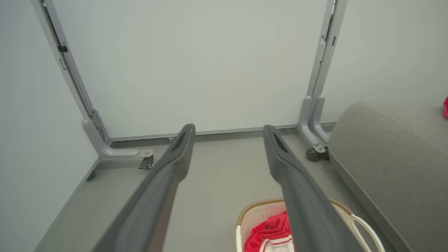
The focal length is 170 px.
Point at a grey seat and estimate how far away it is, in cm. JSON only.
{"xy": [387, 144], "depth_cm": 45.0}
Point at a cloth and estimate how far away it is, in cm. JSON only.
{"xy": [270, 239], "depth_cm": 44.4}
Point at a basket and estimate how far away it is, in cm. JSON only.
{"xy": [265, 208], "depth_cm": 47.8}
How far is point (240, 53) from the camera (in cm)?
70.0
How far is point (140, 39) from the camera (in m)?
0.633
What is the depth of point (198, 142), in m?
0.953
